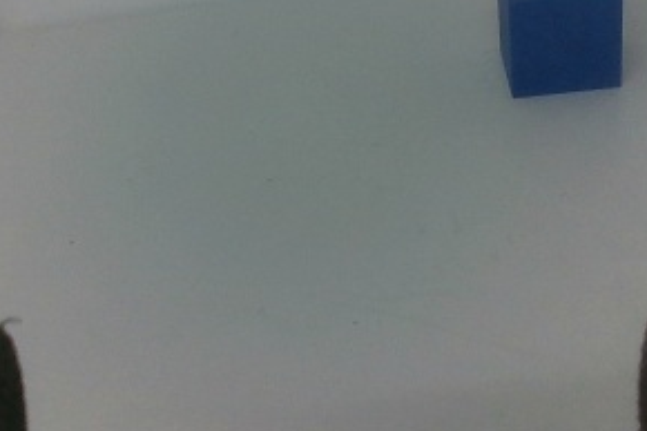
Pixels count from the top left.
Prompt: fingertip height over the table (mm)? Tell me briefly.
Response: The tips are 166 millimeters up.

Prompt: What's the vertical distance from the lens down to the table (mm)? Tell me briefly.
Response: It's 256 millimeters up.

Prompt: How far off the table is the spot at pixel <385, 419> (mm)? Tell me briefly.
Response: It's 0 millimeters up.

